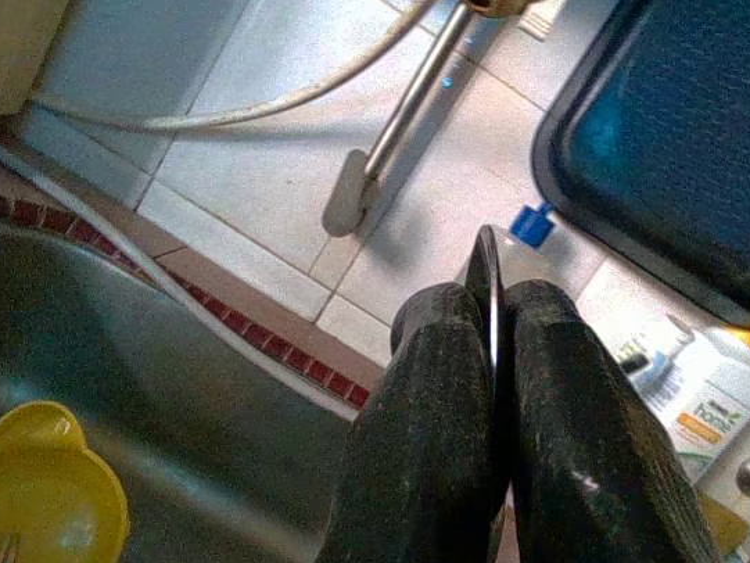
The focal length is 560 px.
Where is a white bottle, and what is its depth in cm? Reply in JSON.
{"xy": [713, 388], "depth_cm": 42.4}
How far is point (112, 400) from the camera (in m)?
0.426
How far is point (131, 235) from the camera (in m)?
0.450
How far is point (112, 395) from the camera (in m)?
0.425
